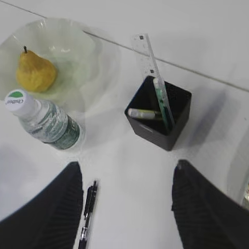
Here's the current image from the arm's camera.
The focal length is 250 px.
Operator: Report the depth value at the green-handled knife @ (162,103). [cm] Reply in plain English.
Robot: The range from the camera to the green-handled knife @ (162,103) is 39.0 cm.
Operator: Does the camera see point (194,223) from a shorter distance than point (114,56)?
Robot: Yes.
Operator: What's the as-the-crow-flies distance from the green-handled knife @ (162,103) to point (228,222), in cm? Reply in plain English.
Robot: The vector from the green-handled knife @ (162,103) to point (228,222) has a length of 32.6 cm.
